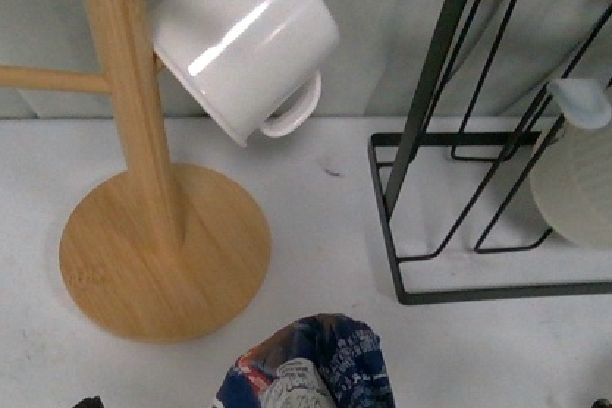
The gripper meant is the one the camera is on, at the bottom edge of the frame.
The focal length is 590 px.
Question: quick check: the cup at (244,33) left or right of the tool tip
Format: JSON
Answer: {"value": "left"}

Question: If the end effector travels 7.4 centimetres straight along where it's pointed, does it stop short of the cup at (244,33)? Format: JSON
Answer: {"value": true}

